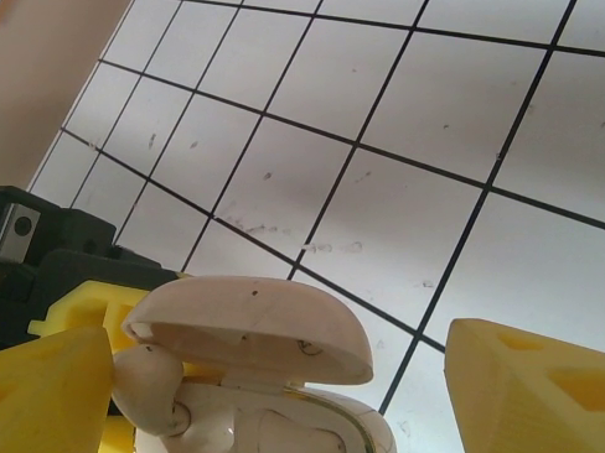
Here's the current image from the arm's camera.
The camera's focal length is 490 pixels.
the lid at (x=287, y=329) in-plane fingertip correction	Right 0.1 inches, up 0.4 inches.
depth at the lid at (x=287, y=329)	3.3 inches.
